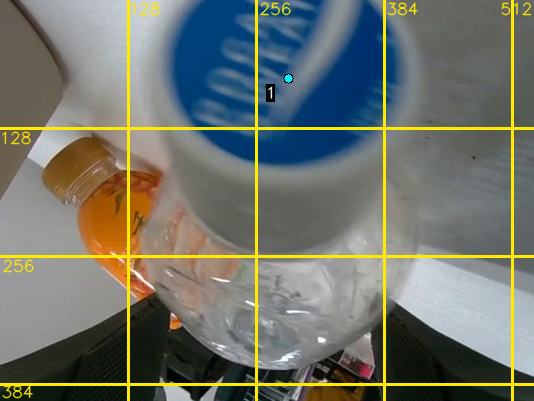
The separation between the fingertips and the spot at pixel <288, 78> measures 8 centimeters.
